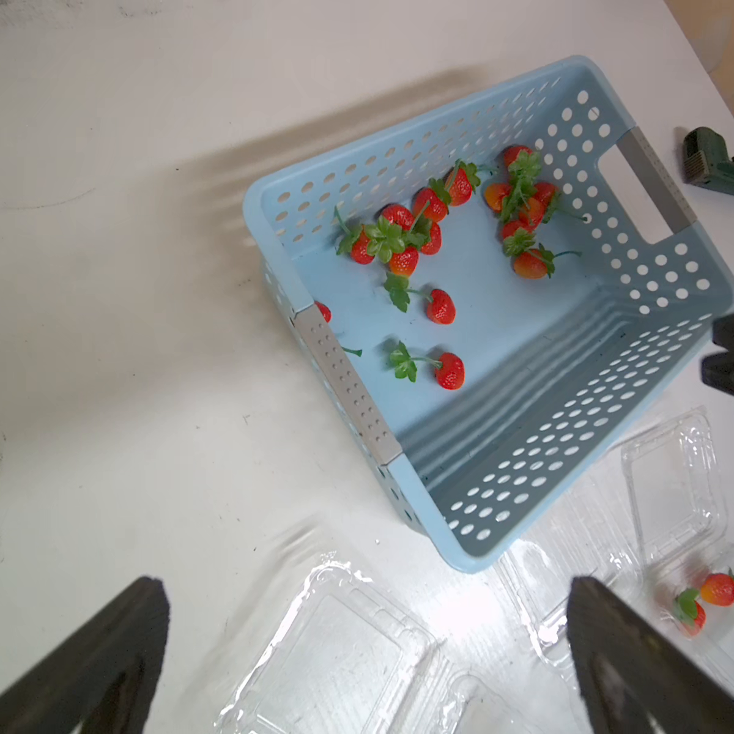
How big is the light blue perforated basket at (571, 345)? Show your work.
Physical size ≈ 21.0 cm
Edge pixels: (406, 121), (599, 455)
Apparent size = √((599 - 406)² + (455 - 121)²) = 386 px
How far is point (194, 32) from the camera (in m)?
0.311
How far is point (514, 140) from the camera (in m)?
0.363
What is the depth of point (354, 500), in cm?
26.6
